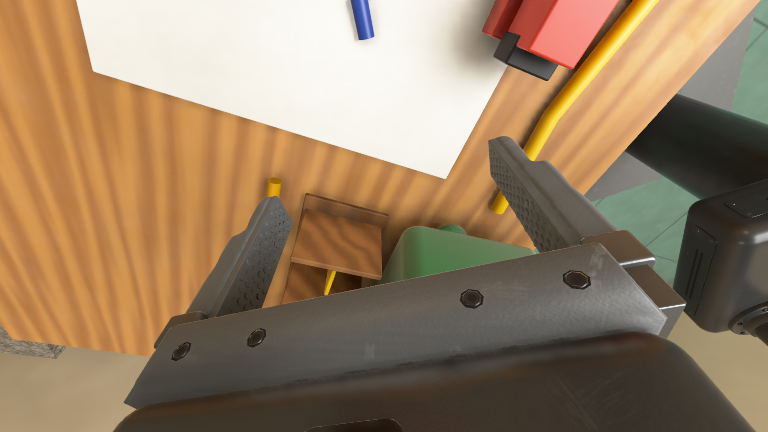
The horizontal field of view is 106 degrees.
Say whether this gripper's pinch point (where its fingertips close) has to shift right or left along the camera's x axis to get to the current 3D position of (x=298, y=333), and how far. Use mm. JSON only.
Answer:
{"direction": "left", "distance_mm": 18}

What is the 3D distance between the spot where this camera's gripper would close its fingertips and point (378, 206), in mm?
260

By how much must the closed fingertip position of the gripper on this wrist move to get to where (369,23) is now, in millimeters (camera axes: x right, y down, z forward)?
(-12, -161, 115)

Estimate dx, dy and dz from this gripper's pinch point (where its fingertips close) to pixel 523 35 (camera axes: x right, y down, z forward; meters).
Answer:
(0.109, -0.123, 0.072)

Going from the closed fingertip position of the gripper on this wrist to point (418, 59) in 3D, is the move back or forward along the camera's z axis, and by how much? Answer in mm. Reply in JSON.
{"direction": "forward", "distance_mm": 141}

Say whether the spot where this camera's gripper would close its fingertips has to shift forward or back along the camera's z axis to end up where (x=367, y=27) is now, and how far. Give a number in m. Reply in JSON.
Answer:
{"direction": "forward", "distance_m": 0.116}

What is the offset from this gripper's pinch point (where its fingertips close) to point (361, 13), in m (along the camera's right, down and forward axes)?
(-0.019, -0.166, 0.108)

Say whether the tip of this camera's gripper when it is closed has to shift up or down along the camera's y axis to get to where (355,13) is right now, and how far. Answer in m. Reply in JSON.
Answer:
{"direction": "up", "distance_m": 0.167}

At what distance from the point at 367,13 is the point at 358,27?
0.045 ft

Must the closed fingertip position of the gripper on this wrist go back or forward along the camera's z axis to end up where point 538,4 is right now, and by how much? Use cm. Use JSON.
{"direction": "forward", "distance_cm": 6.3}

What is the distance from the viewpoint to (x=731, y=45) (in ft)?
2.26

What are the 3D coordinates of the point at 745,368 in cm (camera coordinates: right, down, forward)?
(168.3, 71.0, 135.4)

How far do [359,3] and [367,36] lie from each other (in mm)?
26

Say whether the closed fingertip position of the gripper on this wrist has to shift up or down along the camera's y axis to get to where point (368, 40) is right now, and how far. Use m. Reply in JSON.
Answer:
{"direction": "up", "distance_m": 0.155}

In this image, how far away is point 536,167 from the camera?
110 mm

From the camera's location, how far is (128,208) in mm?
406

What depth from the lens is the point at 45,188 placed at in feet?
1.26

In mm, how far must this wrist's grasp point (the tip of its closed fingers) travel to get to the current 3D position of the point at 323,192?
257

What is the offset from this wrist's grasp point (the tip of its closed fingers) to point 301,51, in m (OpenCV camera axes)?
(-0.081, -0.146, 0.135)
